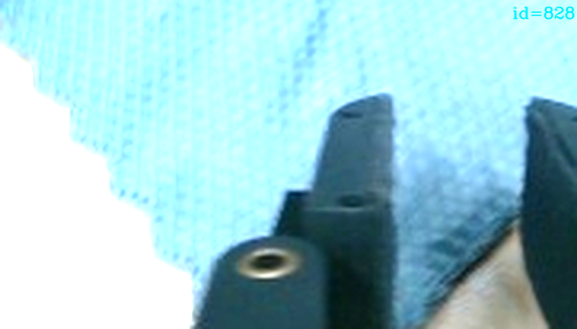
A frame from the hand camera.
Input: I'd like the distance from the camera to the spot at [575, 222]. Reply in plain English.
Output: Roughly 2.8 inches.
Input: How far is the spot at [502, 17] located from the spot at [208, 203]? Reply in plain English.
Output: It comes to 2.5 inches.
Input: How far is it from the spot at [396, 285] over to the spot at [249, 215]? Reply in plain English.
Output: Straight line: 1.1 inches.
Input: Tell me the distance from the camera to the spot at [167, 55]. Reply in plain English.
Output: I'd estimate 5.4 inches.
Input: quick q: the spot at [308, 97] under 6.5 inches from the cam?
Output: yes
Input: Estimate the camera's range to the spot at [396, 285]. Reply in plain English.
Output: Estimated at 4.2 inches.
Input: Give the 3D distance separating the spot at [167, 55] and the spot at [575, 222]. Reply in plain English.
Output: About 3.5 inches, straight-line.
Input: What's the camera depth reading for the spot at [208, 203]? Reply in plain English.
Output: 4.8 inches or so.
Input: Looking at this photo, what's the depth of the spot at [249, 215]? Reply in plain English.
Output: The camera is 4.6 inches from the spot at [249, 215].
